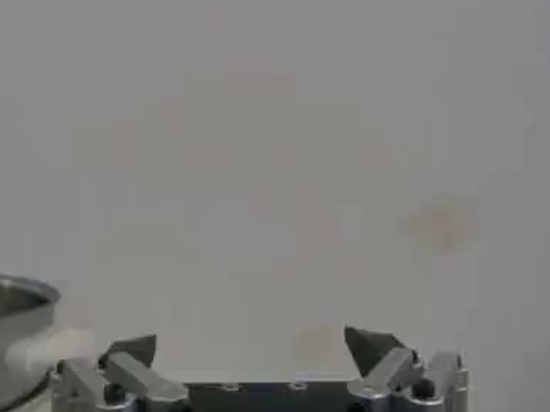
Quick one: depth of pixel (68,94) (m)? 0.667 metres
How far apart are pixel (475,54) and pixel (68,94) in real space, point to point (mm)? 562 millimetres
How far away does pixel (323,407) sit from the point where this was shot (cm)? 12.8 centimetres
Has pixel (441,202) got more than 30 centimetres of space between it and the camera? yes
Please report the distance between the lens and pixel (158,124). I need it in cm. 65.9 centimetres
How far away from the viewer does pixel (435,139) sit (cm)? 63.3 centimetres
